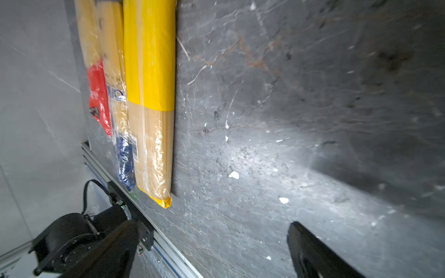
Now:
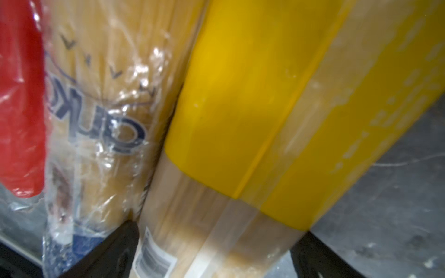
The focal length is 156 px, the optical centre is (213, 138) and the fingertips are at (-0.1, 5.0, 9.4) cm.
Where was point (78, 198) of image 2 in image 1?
[115, 121]
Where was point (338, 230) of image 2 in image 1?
[193, 121]
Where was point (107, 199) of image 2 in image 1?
[120, 120]
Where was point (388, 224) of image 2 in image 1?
[204, 109]
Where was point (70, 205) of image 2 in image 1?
[114, 125]
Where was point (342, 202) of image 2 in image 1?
[188, 106]
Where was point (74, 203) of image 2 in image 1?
[114, 124]
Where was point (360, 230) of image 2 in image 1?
[199, 117]
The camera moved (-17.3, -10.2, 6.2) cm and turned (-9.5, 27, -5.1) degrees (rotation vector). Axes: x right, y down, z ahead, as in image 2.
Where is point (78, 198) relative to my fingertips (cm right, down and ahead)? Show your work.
Same point in image 1: (115, 121)
Lens distortion: small
Corrected for the turn = (115, 121) rotated by (9.5, -27, 5.1) degrees = (-55, 52)
Disparity in y = 52 − 198 = -146 px
Pixels from centre = 52 − 138 = -86 px
Depth = (focal length × move down − pixels from centre × move ahead) ÷ disparity = (156 × (-10.2) − (-86) × 6.2) ÷ (-146) = (-1591.2 − (-533.2)) ÷ (-146) = -1058 ÷ (-146) = 7.2 cm
Right of the camera ≈ -6.2 cm
Down from the camera ≈ 2.6 cm
Offset = (right, down, depth) − fingertips = (-6.2, 2.6, 7.2) − (-0.1, 5.0, 9.4) = (-6.1, -2.4, -2.2) cm
Between the fingers? no
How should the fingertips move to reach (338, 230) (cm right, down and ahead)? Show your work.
Same point in image 1: (193, 121)
Lens distortion: small
Corrected for the turn = (193, 121) rotated by (9.5, -27, 5.1) degrees = (107, 81)
Disparity in x = 107 − 338 = -231 px
Pixels from centre = 107 − 213 = -106 px
Depth = (focal length × move right − pixels from centre × move ahead) ÷ disparity = (156 × (-17.3) − (-106) × 6.2) ÷ (-231) = (-2698.8 − (-657.2)) ÷ (-231) = -2041.6 ÷ (-231) = 8.8 cm
Right of the camera ≈ 7.2 cm
Down from the camera ≈ 4.9 cm
Offset = (right, down, depth) − fingertips = (7.2, 4.9, 8.8) − (-0.1, 5.0, 9.4) = (7.3, -0.1, -0.6) cm
Between the fingers? no
